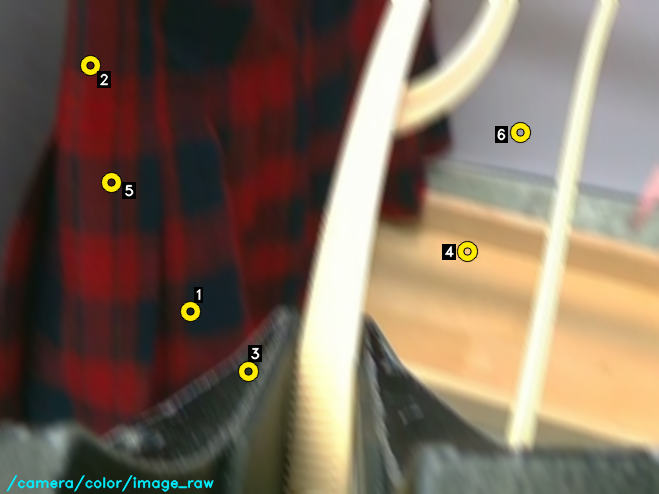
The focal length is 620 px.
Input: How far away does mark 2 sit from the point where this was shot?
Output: 28.3 cm
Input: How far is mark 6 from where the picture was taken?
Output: 76.2 cm
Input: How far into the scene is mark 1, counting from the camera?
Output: 38.1 cm
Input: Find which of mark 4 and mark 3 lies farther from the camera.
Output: mark 4
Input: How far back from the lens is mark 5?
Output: 30.9 cm
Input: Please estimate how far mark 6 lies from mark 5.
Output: 58.0 cm
